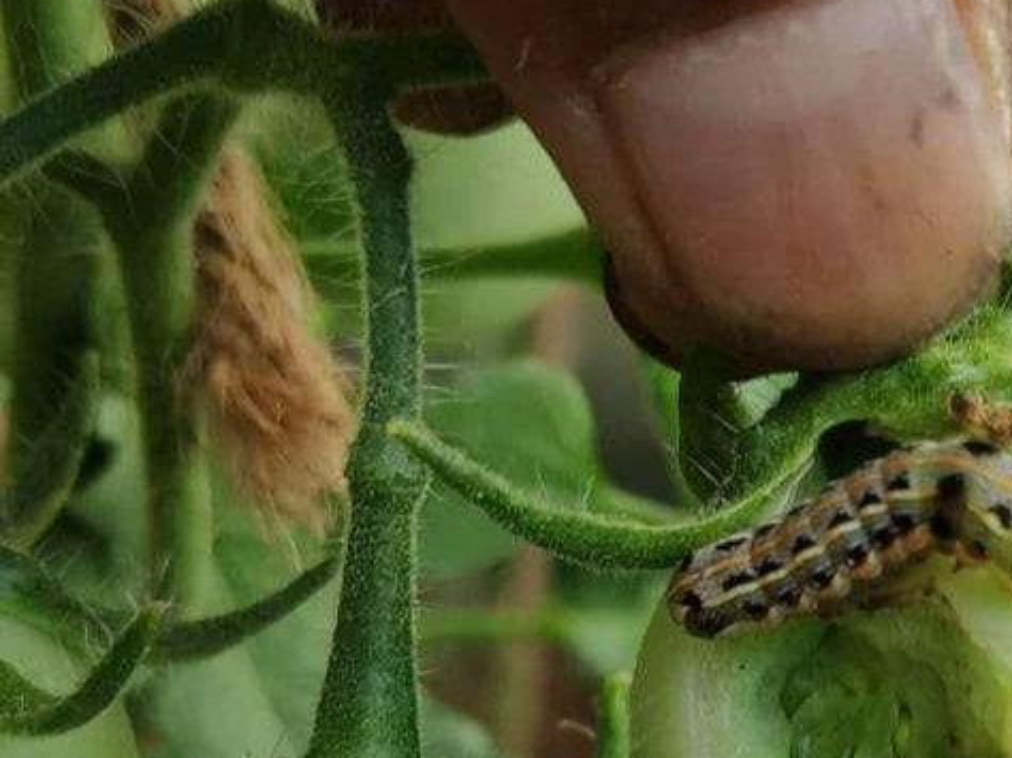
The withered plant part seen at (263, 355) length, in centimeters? About 2.4 centimeters.
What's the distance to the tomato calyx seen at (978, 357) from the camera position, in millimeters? The tomato calyx seen at (978, 357) sits about 184 millimeters away.
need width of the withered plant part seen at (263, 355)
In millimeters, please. I'd estimate 9 millimeters.
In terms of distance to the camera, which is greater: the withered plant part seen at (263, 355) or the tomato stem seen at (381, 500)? The withered plant part is further away.
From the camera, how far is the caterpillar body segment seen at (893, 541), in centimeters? Somewhere near 17.4 centimeters.
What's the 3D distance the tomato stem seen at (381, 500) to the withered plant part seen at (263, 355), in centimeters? Approximately 4.3 centimeters.
